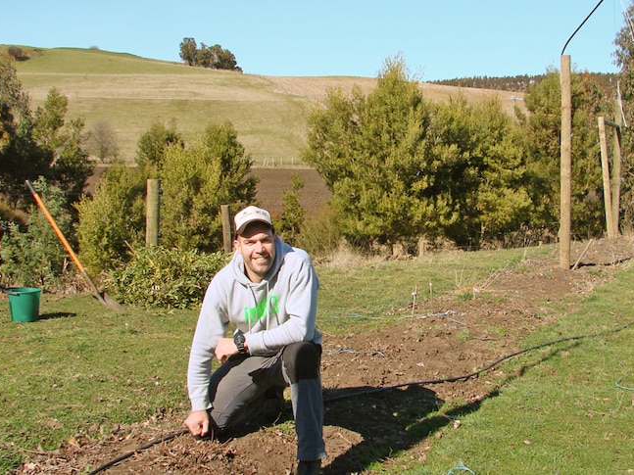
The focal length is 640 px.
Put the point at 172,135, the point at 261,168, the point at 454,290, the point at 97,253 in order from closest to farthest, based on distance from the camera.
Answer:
the point at 454,290
the point at 97,253
the point at 172,135
the point at 261,168

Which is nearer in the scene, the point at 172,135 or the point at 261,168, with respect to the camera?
the point at 172,135

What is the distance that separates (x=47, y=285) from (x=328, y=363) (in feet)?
27.4

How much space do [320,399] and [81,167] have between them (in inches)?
821

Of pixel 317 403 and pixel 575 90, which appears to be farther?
pixel 575 90

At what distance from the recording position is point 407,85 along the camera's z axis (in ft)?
57.5

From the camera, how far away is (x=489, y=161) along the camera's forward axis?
774 inches

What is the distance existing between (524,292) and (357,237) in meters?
9.61

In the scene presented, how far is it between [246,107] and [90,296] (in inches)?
2472

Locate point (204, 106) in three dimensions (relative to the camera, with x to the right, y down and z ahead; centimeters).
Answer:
(-1211, -1415, 6985)

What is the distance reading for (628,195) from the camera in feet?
70.4

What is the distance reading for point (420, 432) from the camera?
452 centimetres

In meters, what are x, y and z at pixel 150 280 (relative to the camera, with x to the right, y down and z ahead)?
(-2.39, 0.62, 9.35)

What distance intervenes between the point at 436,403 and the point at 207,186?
1222cm

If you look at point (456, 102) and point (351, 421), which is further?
point (456, 102)

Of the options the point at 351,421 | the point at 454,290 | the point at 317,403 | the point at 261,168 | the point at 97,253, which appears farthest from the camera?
the point at 261,168

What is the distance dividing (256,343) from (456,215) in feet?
49.4

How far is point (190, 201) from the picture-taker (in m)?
16.2

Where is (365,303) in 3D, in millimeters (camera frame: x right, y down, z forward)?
(709, 967, 9413)

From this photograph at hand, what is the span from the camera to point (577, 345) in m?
6.76

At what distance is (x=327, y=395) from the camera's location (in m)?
5.03

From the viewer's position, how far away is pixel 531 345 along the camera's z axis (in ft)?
22.0

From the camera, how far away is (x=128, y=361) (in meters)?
5.99
